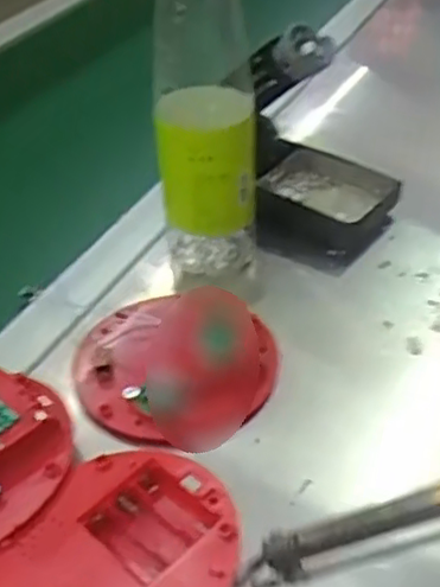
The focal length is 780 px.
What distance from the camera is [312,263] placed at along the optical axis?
580 mm

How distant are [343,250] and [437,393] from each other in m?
0.145

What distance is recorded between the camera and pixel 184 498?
37.4cm

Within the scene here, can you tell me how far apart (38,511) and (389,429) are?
0.667 ft

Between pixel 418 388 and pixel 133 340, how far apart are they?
17.6 cm

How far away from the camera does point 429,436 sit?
0.445 metres

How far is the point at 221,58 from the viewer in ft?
1.658

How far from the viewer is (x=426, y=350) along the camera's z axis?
0.482 meters

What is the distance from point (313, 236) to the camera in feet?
1.876

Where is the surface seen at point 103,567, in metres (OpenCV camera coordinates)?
(-0.053, 0.125, 0.350)

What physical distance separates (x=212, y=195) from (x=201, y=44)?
0.092 metres

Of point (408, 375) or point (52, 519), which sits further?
point (408, 375)

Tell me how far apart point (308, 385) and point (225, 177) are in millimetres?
143

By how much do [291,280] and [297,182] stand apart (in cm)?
10.9

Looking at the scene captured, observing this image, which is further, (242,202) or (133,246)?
(133,246)

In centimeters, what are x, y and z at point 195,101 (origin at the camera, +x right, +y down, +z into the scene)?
(-1.6, -12.5, 52.1)

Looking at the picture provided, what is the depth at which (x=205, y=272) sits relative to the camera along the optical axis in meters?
0.549

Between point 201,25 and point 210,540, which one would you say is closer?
point 210,540

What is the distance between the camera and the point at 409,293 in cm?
52.6

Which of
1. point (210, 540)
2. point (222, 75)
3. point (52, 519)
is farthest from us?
point (222, 75)

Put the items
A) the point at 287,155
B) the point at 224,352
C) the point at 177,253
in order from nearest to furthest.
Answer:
the point at 224,352 < the point at 177,253 < the point at 287,155

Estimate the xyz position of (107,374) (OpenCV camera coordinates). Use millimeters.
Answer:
(-67, 49, 469)

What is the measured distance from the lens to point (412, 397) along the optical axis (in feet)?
1.512
